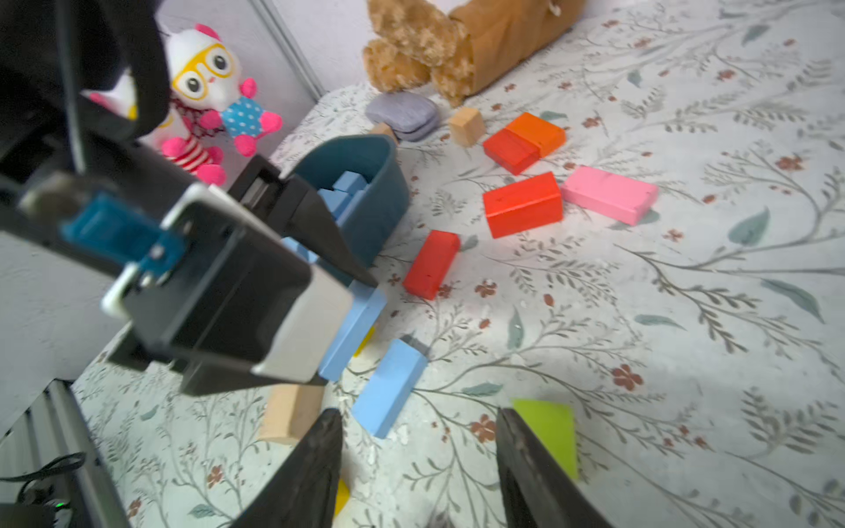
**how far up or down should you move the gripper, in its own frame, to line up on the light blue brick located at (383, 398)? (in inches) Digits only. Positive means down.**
3.5

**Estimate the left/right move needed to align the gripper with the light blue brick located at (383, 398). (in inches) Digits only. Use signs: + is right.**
-1.1

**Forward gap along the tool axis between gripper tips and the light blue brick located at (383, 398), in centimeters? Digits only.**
8.4

